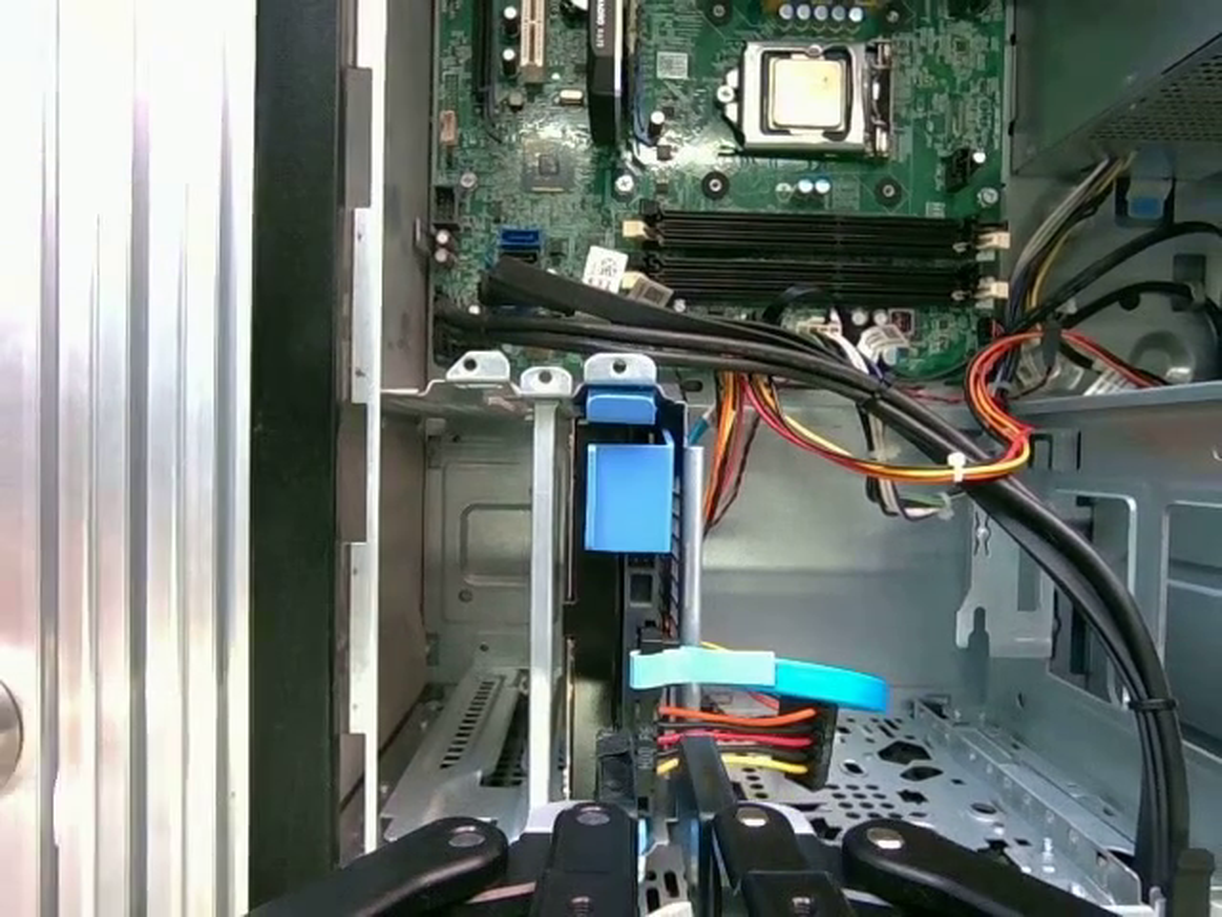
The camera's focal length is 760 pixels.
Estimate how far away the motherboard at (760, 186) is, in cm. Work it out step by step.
Actual size: about 24.5 cm
Opposite edges: (434, 183), (1003, 189)
Apparent size = sqrt((1003 - 434)^2 + (189 - 183)^2) = 569 px
Distance = focal length * actual size / apparent size = 760 * 24.5 / 569 = 32.7 cm
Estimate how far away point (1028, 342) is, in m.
0.318
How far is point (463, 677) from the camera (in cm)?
33.6
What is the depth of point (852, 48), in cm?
31.6
